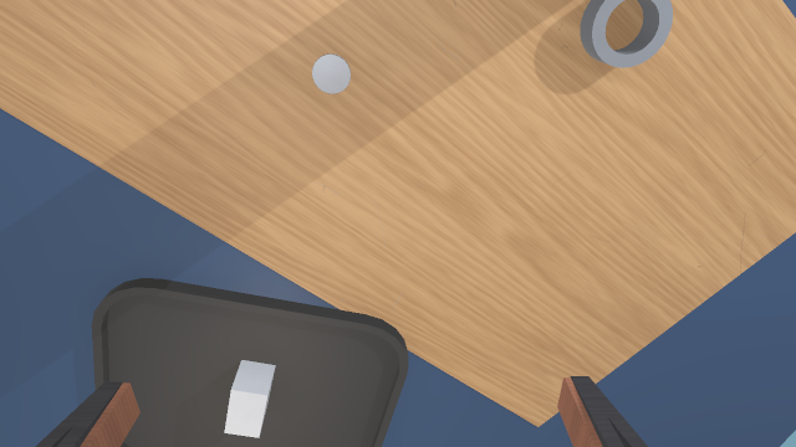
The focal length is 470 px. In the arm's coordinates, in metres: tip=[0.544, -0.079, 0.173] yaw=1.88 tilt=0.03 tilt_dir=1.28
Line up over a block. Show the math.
Block: pixel (249, 399)
Going straight down, the gripper lands at: (366, 129)
Offset right in the image ~ -0.103 m
Offset up in the image ~ -0.215 m
Image right, in the arm's axes = (cos(yaw), sin(yaw)) = (cos(1.88), sin(1.88)) = (-0.304, 0.953)
Image up, in the arm's axes = (-sin(yaw), cos(yaw)) = (-0.953, -0.304)
Move = offset right * image right + offset up * image up = -0.103 * (-0.304, 0.953) + (-0.215) * (-0.953, -0.304) = (0.236, -0.033) m
Target = tip + move = (0.544, -0.079) + (0.236, -0.033) = (0.780, -0.112) m
Length of the move = sqrt(0.236**2 + (-0.033)**2) = 0.238 m
Already lined up (within 0.02 m)? 0.238 >= 0.02, so no
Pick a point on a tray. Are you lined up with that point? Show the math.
Tray: pixel (209, 343)
Going straight down, the gripper lands at: (366, 129)
Offset right in the image ~ -0.139 m
Offset up in the image ~ -0.183 m
Image right, in the arm's axes = (cos(yaw), sin(yaw)) = (cos(1.88), sin(1.88)) = (-0.304, 0.953)
Image up, in the arm's axes = (-sin(yaw), cos(yaw)) = (-0.953, -0.304)
Move = offset right * image right + offset up * image up = -0.139 * (-0.304, 0.953) + (-0.183) * (-0.953, -0.304) = (0.217, -0.077) m
Target = tip + move = (0.544, -0.079) + (0.217, -0.077) = (0.761, -0.156) m
Length of the move = sqrt(0.217**2 + (-0.077)**2) = 0.230 m
Lined up (within 0.02 m)? 0.230 >= 0.02, so no
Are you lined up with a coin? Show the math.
Coin: pixel (331, 73)
Going straight down, the gripper lands at: (366, 129)
Offset right in the image ~ -0.022 m
Offset up in the image ~ 0.036 m
Image right, in the arm's axes = (cos(yaw), sin(yaw)) = (cos(1.88), sin(1.88)) = (-0.304, 0.953)
Image up, in the arm's axes = (-sin(yaw), cos(yaw)) = (-0.953, -0.304)
Move = offset right * image right + offset up * image up = -0.022 * (-0.304, 0.953) + 0.036 * (-0.953, -0.304) = (-0.028, -0.032) m
Target = tip + move = (0.544, -0.079) + (-0.028, -0.032) = (0.516, -0.111) m
Length of the move = sqrt((-0.028)**2 + (-0.032)**2) = 0.043 m
Lined up (within 0.02 m)? 0.043 >= 0.02, so no
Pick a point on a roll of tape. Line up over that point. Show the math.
Roll of tape: pixel (639, 46)
Going straight down, the gripper lands at: (366, 129)
Offset right in the image ~ 0.170 m
Offset up in the image ~ 0.054 m
Image right, in the arm's axes = (cos(yaw), sin(yaw)) = (cos(1.88), sin(1.88)) = (-0.304, 0.953)
Image up, in the arm's axes = (-sin(yaw), cos(yaw)) = (-0.953, -0.304)
Move = offset right * image right + offset up * image up = 0.170 * (-0.304, 0.953) + 0.054 * (-0.953, -0.304) = (-0.103, 0.146) m
Target = tip + move = (0.544, -0.079) + (-0.103, 0.146) = (0.441, 0.067) m
Length of the move = sqrt((-0.103)**2 + 0.146**2) = 0.179 m
Already lined up (within 0.02 m)? 0.179 >= 0.02, so no
